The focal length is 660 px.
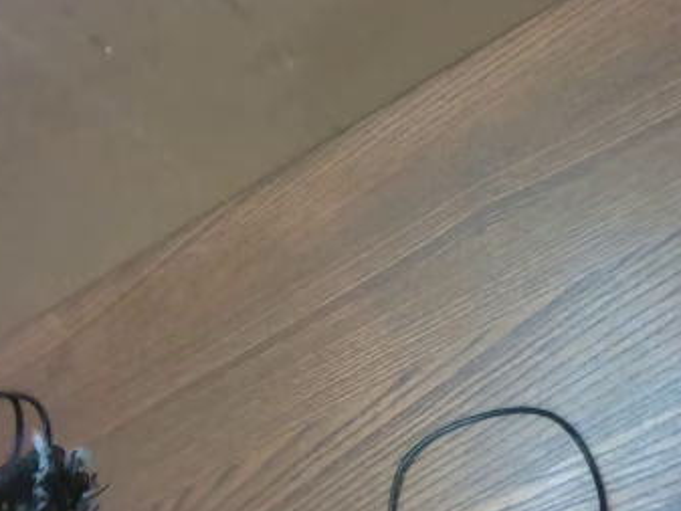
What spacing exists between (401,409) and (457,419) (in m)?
0.050

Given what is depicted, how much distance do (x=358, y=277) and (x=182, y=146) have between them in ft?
0.665

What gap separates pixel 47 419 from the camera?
71.6 cm

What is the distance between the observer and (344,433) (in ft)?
1.847

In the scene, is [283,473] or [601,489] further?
[283,473]

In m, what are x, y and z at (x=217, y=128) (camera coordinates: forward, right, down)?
(0.620, -0.111, -0.118)

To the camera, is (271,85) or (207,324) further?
(207,324)

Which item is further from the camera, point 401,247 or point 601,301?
point 401,247

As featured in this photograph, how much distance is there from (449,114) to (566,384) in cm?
27.7

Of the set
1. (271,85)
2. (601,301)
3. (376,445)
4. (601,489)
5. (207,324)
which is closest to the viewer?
(601,489)

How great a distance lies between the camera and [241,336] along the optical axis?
0.643m

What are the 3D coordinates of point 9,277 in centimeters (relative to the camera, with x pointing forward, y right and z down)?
(70.2, -33.1, 2.2)

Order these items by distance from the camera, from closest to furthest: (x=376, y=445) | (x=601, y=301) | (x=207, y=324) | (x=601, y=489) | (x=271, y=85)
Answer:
(x=601, y=489) → (x=601, y=301) → (x=376, y=445) → (x=271, y=85) → (x=207, y=324)

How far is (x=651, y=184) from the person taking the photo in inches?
20.14

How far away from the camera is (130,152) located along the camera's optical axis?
61.2cm

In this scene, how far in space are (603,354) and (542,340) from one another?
48 mm

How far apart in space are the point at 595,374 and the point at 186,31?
41.3 cm

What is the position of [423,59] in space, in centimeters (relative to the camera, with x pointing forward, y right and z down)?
(62.1, 8.1, -18.8)

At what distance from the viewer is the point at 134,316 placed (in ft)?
2.331

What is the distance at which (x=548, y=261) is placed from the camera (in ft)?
1.742

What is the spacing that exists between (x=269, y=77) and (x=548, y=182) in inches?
10.30

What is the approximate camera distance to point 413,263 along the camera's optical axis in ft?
1.925

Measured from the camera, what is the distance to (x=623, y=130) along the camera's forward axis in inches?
21.17
